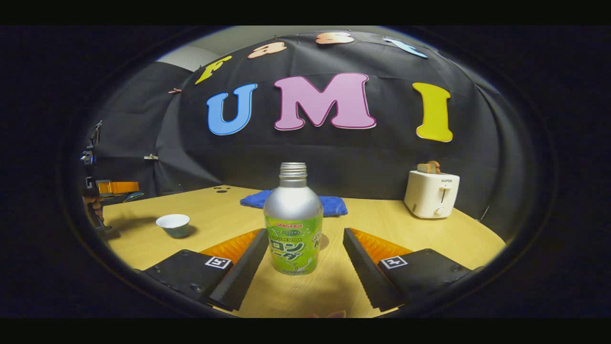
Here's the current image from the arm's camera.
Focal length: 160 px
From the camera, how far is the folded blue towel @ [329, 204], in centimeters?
46.8
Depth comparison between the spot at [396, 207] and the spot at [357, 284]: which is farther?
spot at [396, 207]
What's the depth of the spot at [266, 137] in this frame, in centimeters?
61.6
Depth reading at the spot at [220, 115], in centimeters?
63.9
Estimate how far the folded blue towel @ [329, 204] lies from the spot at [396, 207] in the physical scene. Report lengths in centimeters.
24.5
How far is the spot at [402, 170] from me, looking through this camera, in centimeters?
50.0
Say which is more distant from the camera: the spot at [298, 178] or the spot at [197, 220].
spot at [197, 220]
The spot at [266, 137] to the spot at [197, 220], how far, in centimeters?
45.5
